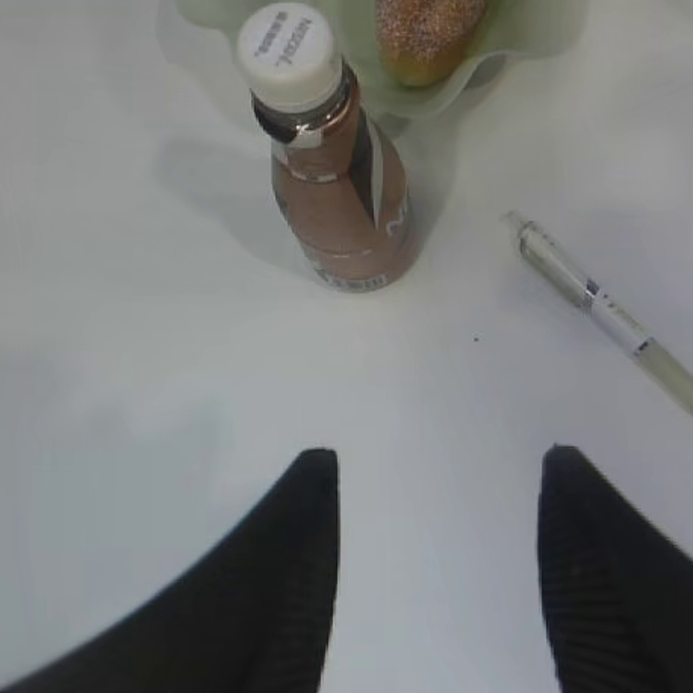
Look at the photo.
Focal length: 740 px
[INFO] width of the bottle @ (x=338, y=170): 4.4 cm
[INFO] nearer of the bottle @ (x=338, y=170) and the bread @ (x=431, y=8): The bottle
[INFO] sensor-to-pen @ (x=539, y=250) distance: 37.6 cm
